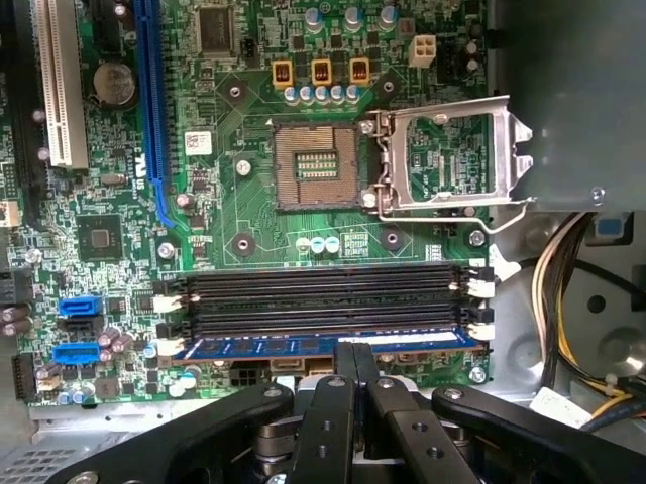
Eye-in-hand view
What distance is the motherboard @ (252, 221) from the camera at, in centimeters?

Around 20.0 cm.

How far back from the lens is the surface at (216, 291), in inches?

It's about 7.8 in away.

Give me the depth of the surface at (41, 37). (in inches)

Looks like 7.0 in.

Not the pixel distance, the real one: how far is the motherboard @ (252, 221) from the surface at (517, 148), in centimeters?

approx 12.8 cm

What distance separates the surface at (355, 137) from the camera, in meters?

0.195 m, roughly.

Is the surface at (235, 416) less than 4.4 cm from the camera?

Nope

